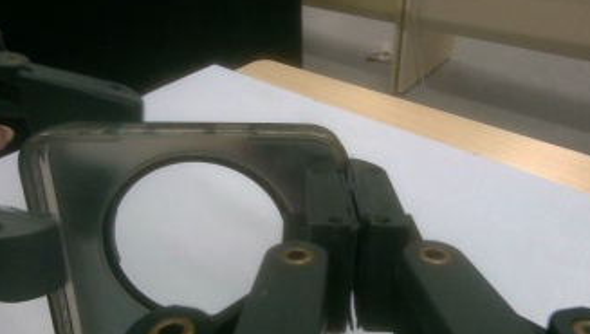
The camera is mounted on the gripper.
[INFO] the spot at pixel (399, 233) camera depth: 7.5 cm
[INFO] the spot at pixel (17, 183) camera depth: 38.5 cm
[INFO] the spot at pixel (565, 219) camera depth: 30.1 cm
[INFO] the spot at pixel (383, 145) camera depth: 40.0 cm
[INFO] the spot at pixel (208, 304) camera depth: 26.7 cm
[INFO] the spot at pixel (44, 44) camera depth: 90.3 cm
